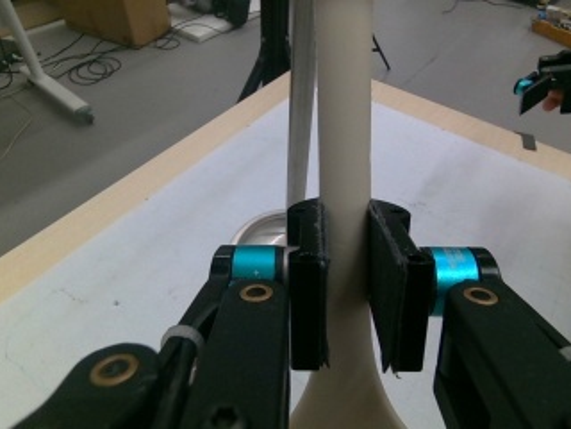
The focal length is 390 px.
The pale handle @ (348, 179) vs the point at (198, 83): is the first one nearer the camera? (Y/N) Y.
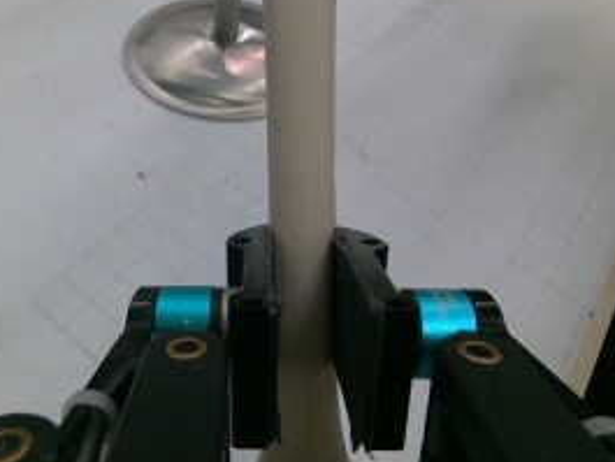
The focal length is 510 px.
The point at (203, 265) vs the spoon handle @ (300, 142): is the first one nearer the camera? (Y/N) N.
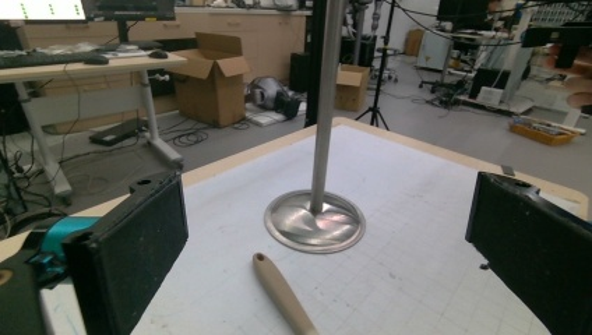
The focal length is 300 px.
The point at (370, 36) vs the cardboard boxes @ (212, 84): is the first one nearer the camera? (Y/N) N.
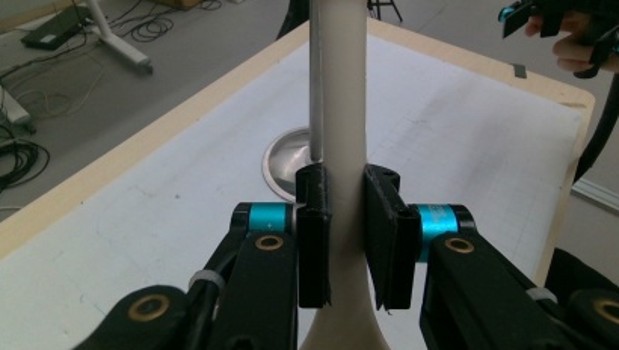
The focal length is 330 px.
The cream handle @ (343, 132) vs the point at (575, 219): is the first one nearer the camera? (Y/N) Y.
